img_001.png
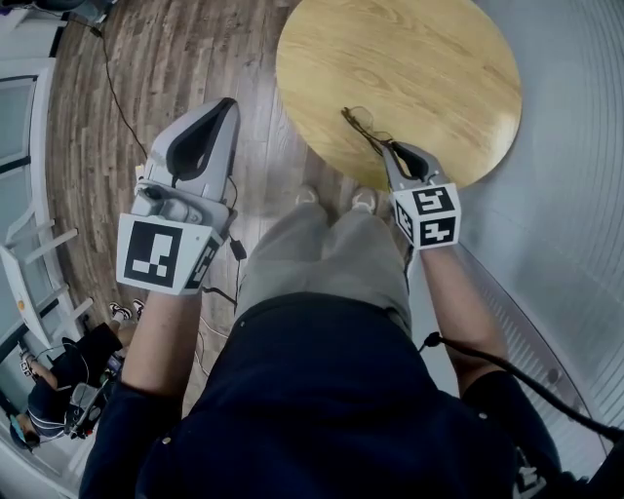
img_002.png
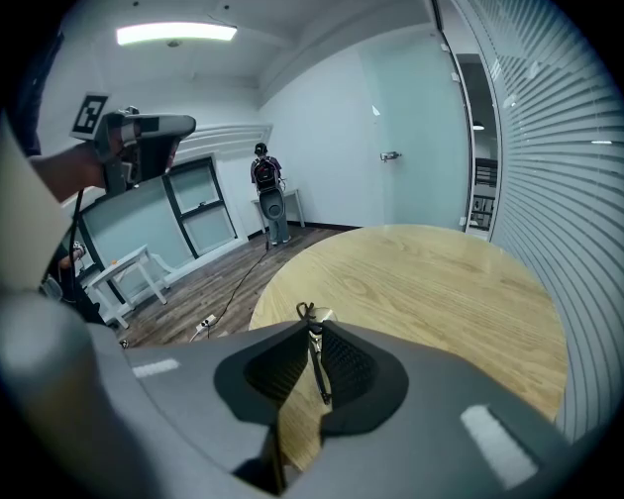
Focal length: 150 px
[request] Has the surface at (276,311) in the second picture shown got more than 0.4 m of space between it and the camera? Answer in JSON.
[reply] {"answer": false}
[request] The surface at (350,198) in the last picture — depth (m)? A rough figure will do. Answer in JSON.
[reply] {"answer_m": 1.9}
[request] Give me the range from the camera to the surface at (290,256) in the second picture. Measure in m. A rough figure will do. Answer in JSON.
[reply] {"answer_m": 2.0}
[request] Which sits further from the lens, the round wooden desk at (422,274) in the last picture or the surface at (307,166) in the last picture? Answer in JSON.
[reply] {"answer": "surface at (307,166) in the last picture"}
